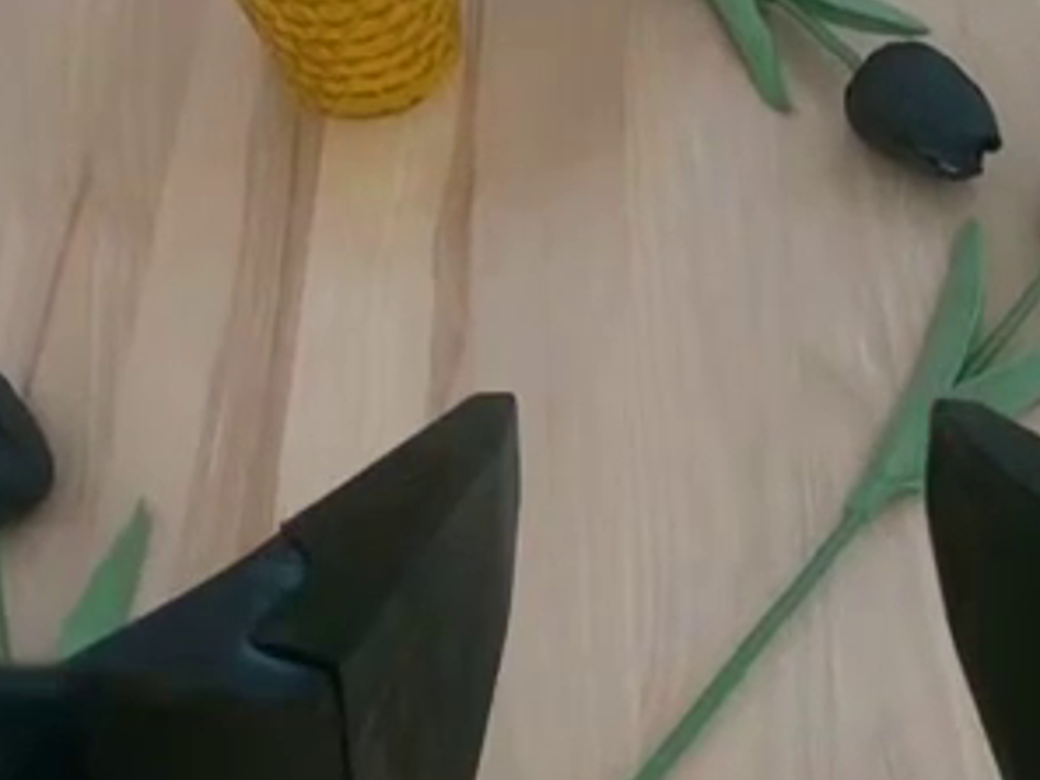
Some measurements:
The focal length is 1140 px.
Question: Is the near-black tulip seen at <919, 113> narrow enough for gripper fingers that max out at 60 mm? (yes/no)
Answer: yes

Question: Is it left or right that the near-black tulip seen at <919, 113> needs to move in order to be horizontally centred in the image?
Answer: left

